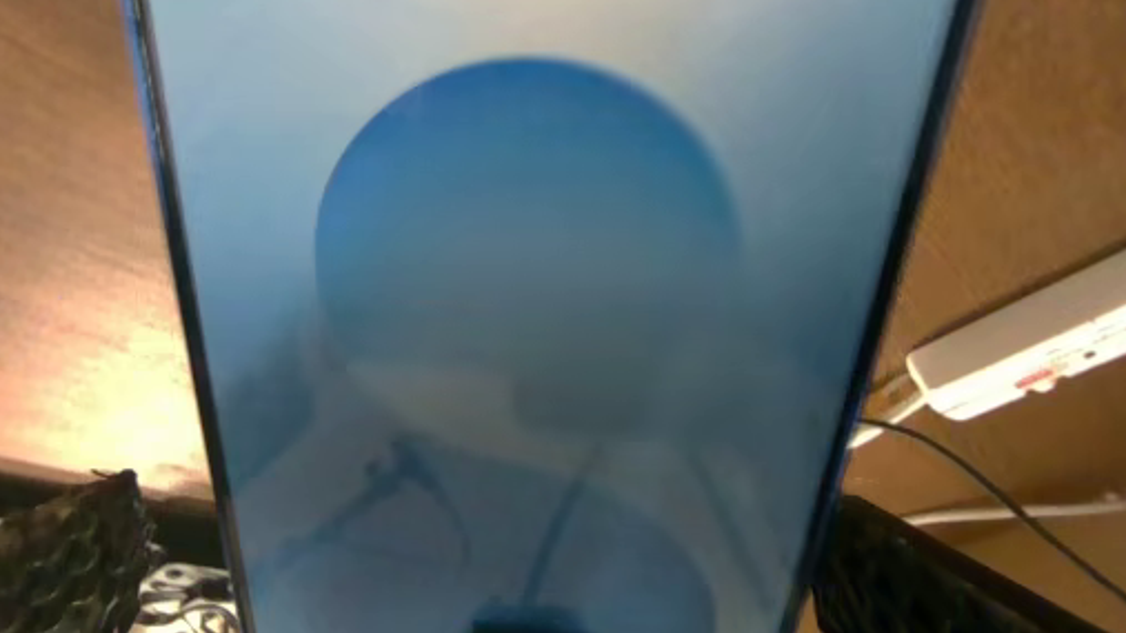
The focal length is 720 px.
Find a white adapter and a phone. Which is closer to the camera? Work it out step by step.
White adapter: at (1122, 305), depth ~ 32.3 cm
Phone: at (545, 98), depth ~ 6.6 cm
Depths: 6.6 < 32.3
Closer: phone
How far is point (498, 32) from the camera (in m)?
0.064
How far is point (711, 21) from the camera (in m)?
0.062
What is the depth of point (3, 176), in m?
0.221
